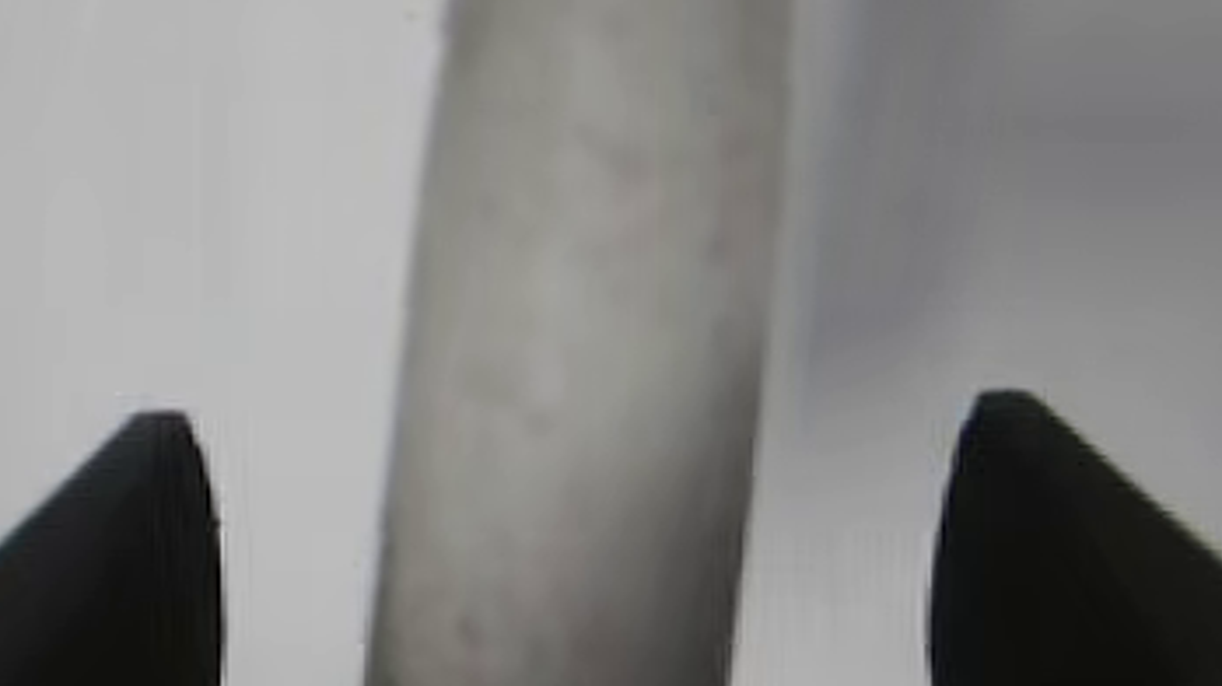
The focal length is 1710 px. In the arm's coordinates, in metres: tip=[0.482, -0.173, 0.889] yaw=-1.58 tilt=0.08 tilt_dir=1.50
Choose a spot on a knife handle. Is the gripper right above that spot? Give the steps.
Knife handle: pixel (593, 218)
Going straight down, the gripper lands at: (582, 547)
Gap right in the picture ≈ 0.002 m
Gap up in the picture ≈ 0.040 m
Picture right, in the arm's axes = (cos(yaw), sin(yaw)) = (cos(-1.58), sin(-1.58)) = (-0.009, -1.000)
Picture up, in the arm's axes = (-sin(yaw), cos(yaw)) = (1.000, -0.009)
Move = gap right × picture right + gap up × picture up = 0.002 × (-0.009, -1.000) + 0.040 × (1.000, -0.009) = (0.040, -0.002) m
Target = tip + move = (0.482, -0.173) + (0.040, -0.002) = (0.522, -0.175) m
Length of the move = √(0.040² + (-0.002)²) = 0.040 m
Lined up (within 0.02 m)? 0.040 ≥ 0.02, so no
